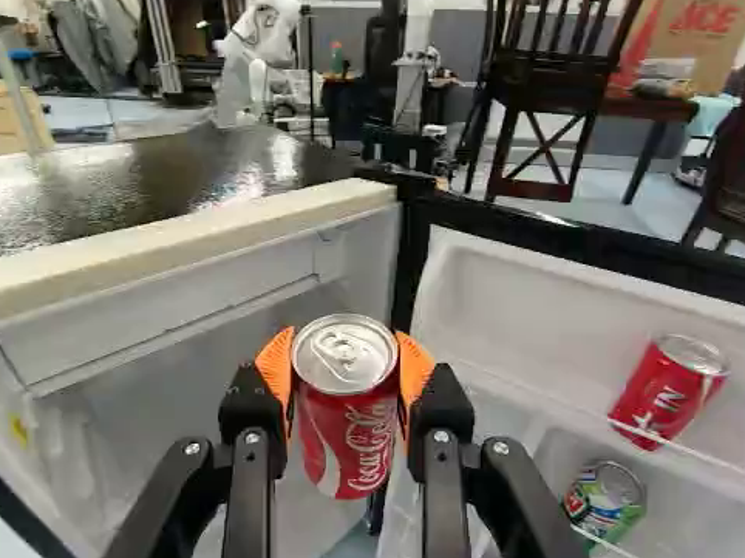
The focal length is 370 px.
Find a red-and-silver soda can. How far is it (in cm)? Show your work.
Location: (680, 371)
Opposite edges: (647, 430), (699, 340)
Apparent size = sqrt((699 - 647)**2 + (430 - 340)**2) = 104 px
Real size ~ 9.0 cm
Distance from the camera = focal length * real size / apparent size = 370 * 9.0 / 104 = 32.0 cm
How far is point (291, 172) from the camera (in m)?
0.452
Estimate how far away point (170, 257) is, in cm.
29.5
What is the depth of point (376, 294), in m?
0.500
